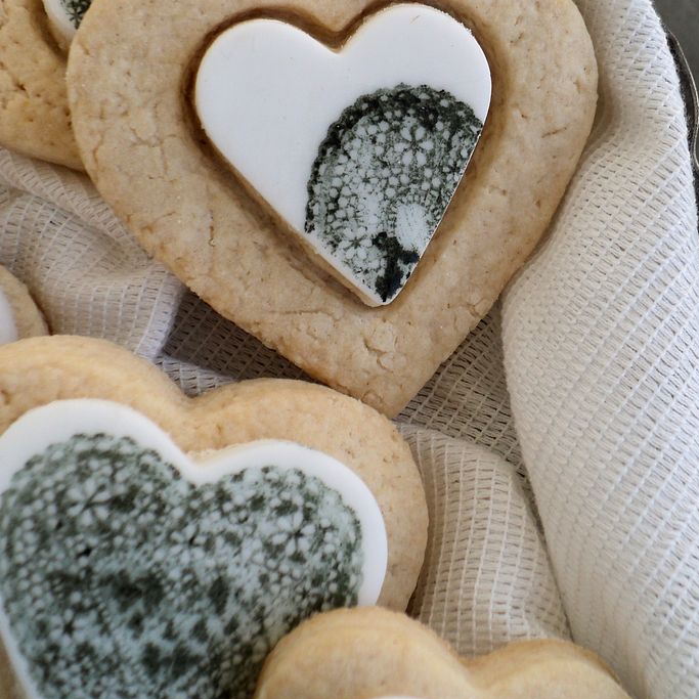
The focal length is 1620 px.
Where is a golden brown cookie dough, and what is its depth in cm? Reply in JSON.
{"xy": [333, 1], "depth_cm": 23.2}
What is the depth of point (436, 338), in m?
0.244
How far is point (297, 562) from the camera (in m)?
0.217
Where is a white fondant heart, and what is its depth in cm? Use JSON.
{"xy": [351, 133], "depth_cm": 23.1}
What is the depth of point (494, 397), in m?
0.258
